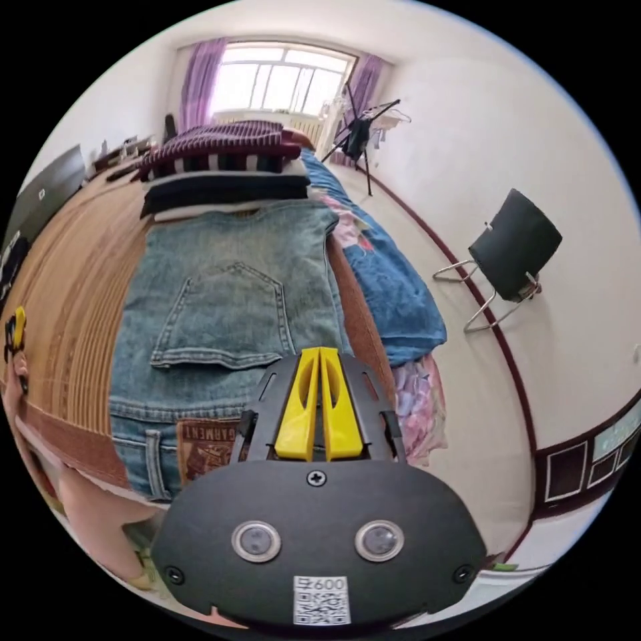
Q: Is the point at (402,207) more remote from the camera than the point at (477,326)? (yes/no)
A: yes
Q: How far does the point at (441,224) lie from the point of view of this shot? Roughly is fine. Say it as you would aloud.
A: nine feet
Q: Estimate how far from the lens the point at (436,239) is. Roughly is fine. Say it as you would aloud.
A: ten feet
Q: Please report how much more distance separates the camera from the point at (479,324) than from the point at (216,442). Roughly is fine. Say it as you would aloud.
A: seven feet
Q: quick q: the point at (370,298) under 3 feet from the cam? (yes/no)
A: yes
Q: Work out how far the point at (477,326) is from the point at (370,298). Roughly is fine. Say it as you would aloud.
A: nine feet
